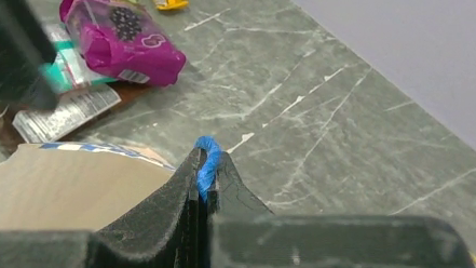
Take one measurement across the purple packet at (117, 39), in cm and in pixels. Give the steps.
Actual size ≈ 18.4 cm
Edge pixels: (61, 21), (185, 61)
Size in the image = sqrt((185 - 61)^2 + (61 - 21)^2) = 130 px
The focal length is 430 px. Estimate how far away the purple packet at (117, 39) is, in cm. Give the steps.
Distance from the camera = focal length * actual size / size in the image = 430 * 18.4 / 130 = 60.9 cm
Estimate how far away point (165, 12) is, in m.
0.758
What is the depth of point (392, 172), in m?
0.638
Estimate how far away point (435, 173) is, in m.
0.649
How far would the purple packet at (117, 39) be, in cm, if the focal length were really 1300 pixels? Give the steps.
Distance from the camera = focal length * actual size / size in the image = 1300 * 18.4 / 130 = 184.0 cm
